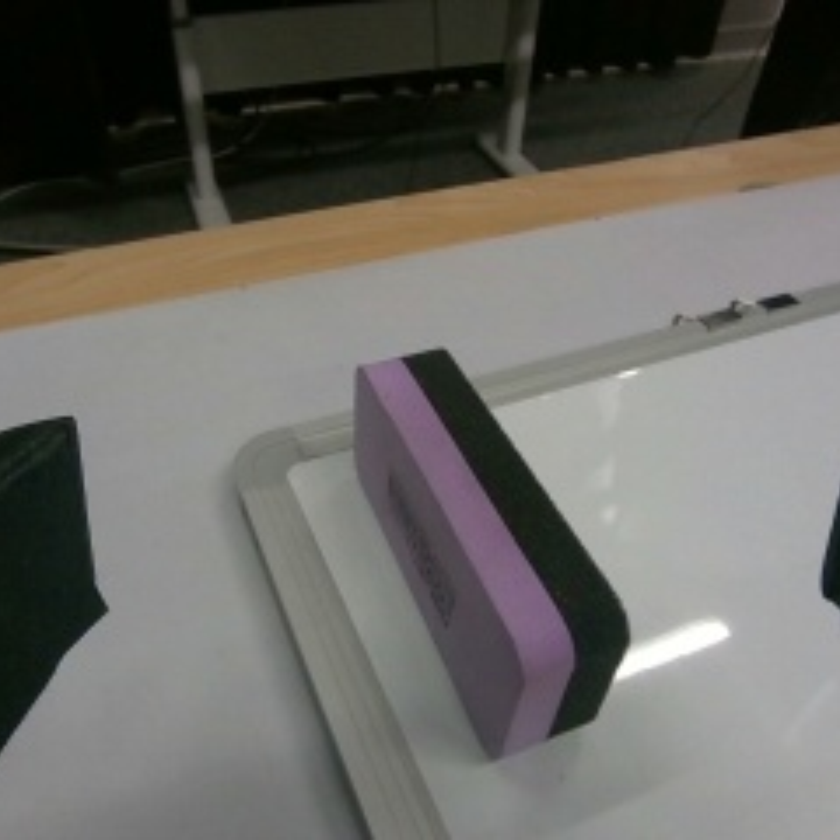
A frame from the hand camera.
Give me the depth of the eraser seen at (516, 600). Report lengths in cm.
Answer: 17 cm.
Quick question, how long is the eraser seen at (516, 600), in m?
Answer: 0.11 m.
